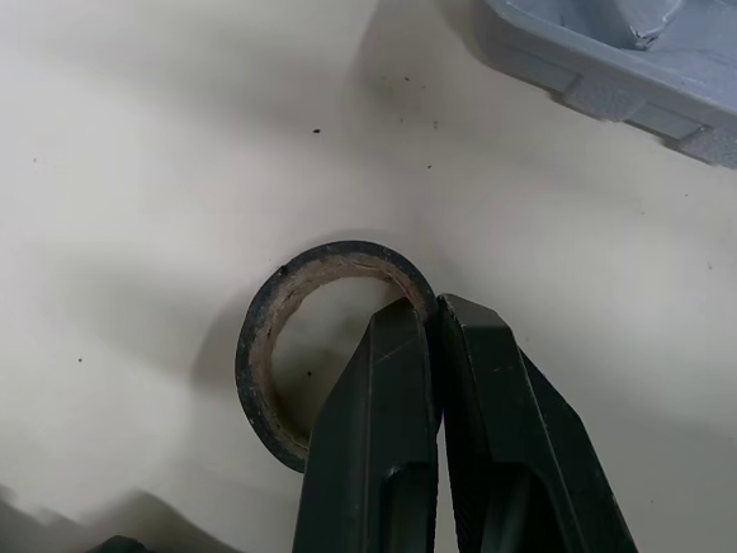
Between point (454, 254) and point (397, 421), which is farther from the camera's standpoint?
point (454, 254)

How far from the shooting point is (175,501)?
0.095m

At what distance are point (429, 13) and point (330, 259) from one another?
0.188 feet

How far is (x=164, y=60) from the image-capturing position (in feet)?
0.348

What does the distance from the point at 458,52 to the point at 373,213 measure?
3.9 cm

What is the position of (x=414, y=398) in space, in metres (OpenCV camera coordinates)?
(0.006, 0.016, 0.065)

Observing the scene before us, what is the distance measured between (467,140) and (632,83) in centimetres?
3.2

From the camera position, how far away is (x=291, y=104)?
104 millimetres

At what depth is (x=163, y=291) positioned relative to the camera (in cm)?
10.0

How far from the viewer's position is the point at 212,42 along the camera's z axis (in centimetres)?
10.6

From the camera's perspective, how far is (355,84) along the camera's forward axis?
104mm

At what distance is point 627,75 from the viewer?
0.088 metres

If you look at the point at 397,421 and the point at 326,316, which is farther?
the point at 326,316

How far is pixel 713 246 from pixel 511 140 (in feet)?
0.154

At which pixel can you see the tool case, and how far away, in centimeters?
(634, 58), 8.6 centimeters

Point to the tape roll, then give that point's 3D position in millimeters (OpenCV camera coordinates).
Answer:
(260, 351), at (-20, 14, 93)

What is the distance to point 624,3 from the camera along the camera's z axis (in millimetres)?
93

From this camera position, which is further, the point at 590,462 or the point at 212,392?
the point at 212,392

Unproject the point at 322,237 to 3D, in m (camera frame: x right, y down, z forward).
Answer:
(-0.009, -0.008, 0.100)
